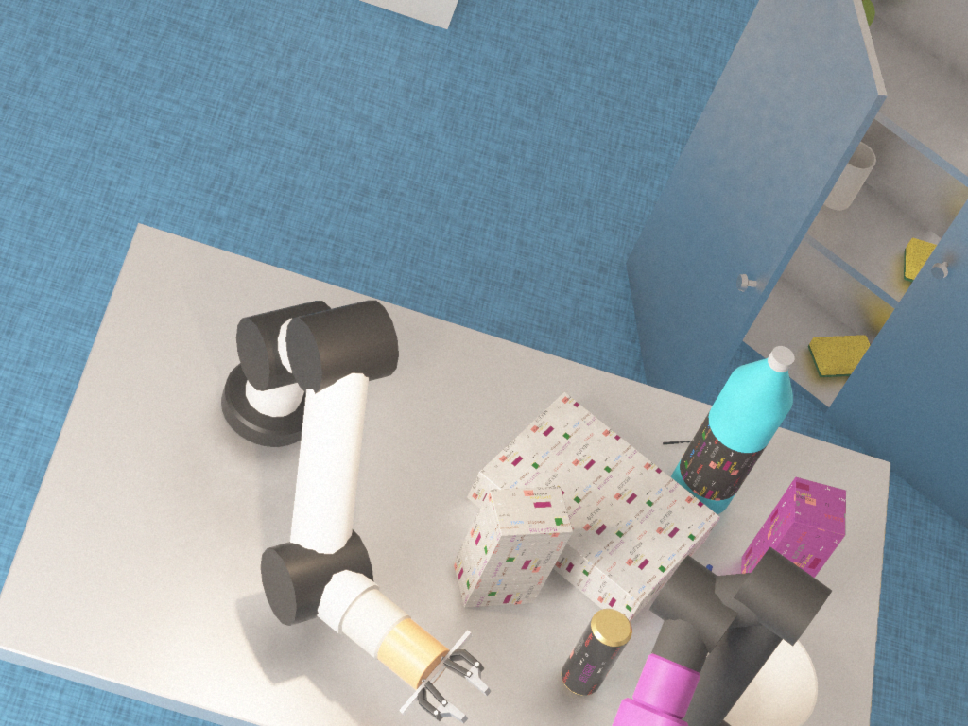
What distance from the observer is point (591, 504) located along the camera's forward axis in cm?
305.8

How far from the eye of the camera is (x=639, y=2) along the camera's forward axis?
4.738 metres

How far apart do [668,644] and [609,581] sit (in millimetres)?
436

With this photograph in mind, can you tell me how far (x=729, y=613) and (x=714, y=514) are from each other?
55.5 cm

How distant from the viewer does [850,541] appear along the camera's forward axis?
3.220 meters

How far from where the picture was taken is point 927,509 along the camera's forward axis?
4148 millimetres

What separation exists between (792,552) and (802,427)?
119.3cm

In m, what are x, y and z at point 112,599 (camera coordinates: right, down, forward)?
(-0.453, 0.288, 2.854)

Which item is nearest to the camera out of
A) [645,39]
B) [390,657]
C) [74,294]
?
[390,657]

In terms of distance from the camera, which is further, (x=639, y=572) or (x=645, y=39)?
(x=645, y=39)

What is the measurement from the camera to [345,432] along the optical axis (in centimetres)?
280.7

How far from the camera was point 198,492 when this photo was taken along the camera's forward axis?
2.979 m

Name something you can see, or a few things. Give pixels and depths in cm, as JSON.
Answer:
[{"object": "box", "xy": [802, 527], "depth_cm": 296.3}, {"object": "can", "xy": [596, 651], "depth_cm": 287.0}]

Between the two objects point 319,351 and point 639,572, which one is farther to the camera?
point 639,572

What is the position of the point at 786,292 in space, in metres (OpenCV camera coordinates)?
(0.562, -0.131, 4.344)

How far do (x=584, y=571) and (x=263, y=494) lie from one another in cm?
42.5

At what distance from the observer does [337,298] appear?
3.229 m

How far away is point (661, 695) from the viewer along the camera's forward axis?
2554 mm
